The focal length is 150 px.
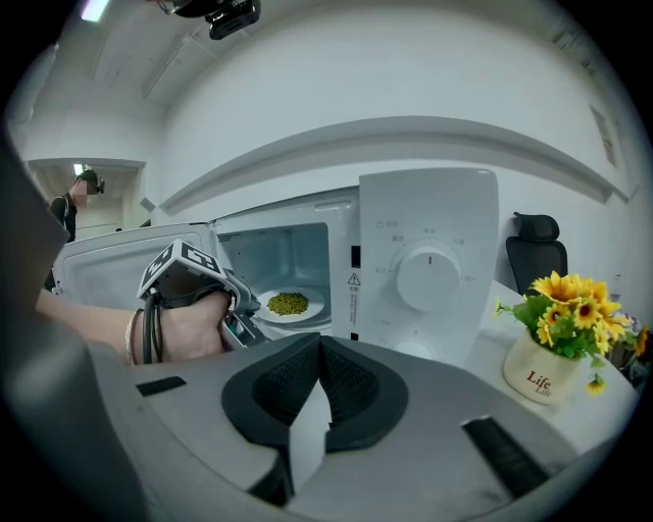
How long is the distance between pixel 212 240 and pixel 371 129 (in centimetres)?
85.4

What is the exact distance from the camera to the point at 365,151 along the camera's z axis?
2.342ft

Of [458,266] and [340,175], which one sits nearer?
[458,266]

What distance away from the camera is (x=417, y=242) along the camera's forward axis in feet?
0.299

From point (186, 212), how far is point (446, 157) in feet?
7.541

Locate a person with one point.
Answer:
(77, 199)

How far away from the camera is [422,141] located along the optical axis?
60.4 centimetres

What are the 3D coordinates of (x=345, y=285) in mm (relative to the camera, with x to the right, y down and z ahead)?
(23, 29, 164)

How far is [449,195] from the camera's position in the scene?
0.075 metres

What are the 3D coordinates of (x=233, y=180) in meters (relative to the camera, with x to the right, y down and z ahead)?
(-0.711, -0.613, 1.029)

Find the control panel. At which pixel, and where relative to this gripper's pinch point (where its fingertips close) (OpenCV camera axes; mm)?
[430,275], offset (69, -43, -27)

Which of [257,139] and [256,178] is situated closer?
[257,139]

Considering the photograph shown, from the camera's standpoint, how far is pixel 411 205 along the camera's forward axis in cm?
8.9

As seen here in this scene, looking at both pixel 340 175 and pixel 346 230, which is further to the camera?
pixel 340 175

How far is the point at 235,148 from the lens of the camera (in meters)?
0.806

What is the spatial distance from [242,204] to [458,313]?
1.278 meters

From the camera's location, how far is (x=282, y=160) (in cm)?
87.0

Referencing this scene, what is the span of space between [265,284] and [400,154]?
0.876 metres

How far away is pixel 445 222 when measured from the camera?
8.0 cm
